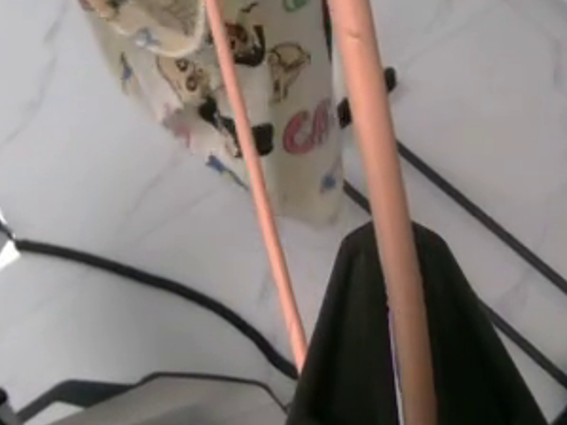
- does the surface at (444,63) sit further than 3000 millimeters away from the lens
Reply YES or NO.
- NO
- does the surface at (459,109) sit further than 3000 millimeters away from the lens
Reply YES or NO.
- NO
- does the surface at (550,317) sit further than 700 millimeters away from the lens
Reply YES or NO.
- YES
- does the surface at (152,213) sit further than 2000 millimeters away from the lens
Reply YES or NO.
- NO
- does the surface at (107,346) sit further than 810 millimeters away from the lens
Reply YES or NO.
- YES
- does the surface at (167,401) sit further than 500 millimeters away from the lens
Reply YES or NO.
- YES
